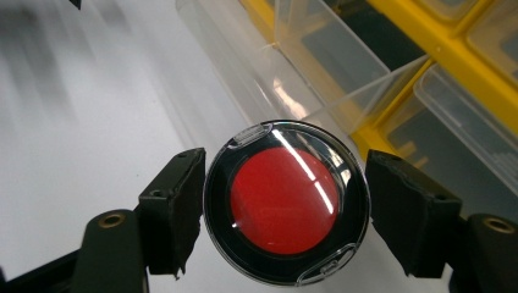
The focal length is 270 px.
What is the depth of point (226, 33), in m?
0.286
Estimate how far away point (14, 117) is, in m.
0.242
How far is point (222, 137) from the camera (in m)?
0.237
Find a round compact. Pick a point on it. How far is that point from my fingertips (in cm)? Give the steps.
Where the fingertips would meet: pixel (279, 161), depth ≈ 11.2 cm
Round compact: pixel (286, 205), depth ≈ 8.3 cm
Forward = object depth - fingertip depth = 8.3 - 11.2 = -2.9 cm
Right of the fingertips ≈ 0.0 cm
Down from the fingertips ≈ 1.2 cm
Straight-line distance = sqrt(forward^2 + right^2 + down^2) = sqrt((-2.9)^2 + 0.0^2 + 1.2^2) = 3.1 cm
